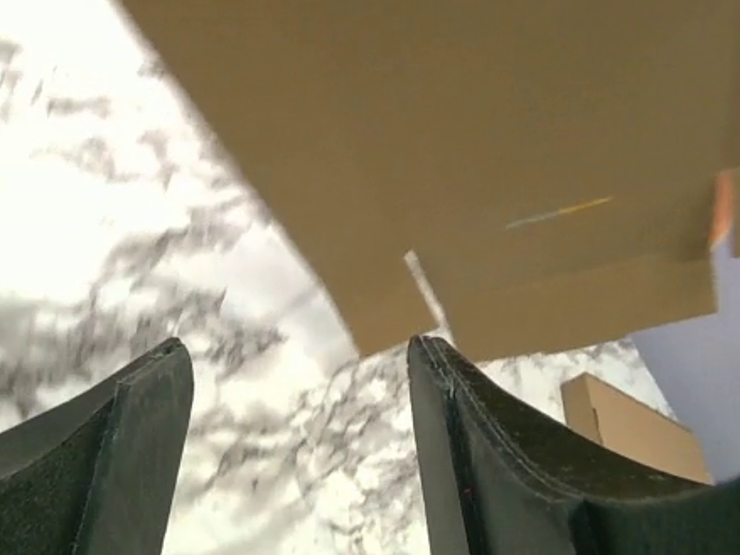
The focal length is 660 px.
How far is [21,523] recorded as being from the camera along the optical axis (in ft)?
0.210

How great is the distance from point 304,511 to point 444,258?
7.42 inches

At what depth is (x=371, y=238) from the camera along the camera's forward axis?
1.183ft

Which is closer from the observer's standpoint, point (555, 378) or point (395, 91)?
point (395, 91)

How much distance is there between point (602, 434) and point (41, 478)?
64.6cm

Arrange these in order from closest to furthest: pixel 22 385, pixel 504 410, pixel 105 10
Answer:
pixel 504 410
pixel 22 385
pixel 105 10

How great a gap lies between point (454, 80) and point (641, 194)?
0.442ft

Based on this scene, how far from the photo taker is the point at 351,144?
0.307 metres

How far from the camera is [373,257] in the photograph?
374 mm

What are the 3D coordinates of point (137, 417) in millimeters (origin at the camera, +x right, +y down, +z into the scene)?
(-37, 22, 103)

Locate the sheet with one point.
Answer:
(461, 58)

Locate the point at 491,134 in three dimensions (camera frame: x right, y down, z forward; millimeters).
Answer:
(56, -67, 310)

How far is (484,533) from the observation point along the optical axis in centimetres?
8.3

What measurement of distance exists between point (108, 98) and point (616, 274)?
38.2 cm

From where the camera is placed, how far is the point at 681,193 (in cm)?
35.8

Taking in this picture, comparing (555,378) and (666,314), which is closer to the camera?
(666,314)

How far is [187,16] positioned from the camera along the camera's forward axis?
24.5cm

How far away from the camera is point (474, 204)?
1.139ft
